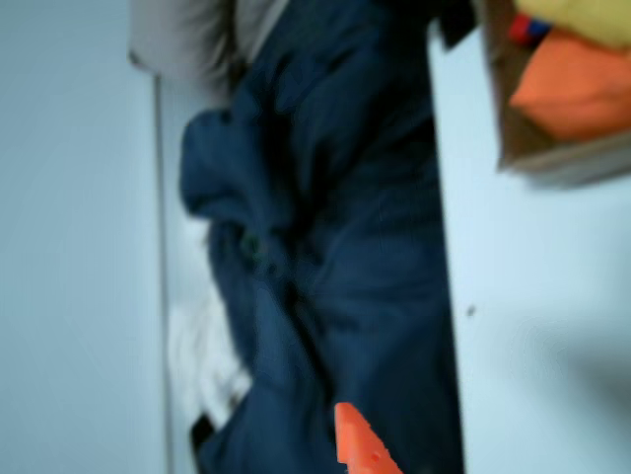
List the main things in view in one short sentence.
There is a dark blue cloth, a brown box with orange and yellow things in it, some white and grey fabric, a pale surface, and an orange gripper tip.
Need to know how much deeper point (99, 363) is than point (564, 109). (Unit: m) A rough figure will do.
Around 0.84 metres deeper.
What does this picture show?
It is a blurry view of a rumpled dark blue cloth lying beside a pale surface that has a box of colourful things on it, with an orange gripper tip at the bottom edge.
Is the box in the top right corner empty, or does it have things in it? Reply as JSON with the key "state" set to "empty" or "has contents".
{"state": "has contents"}
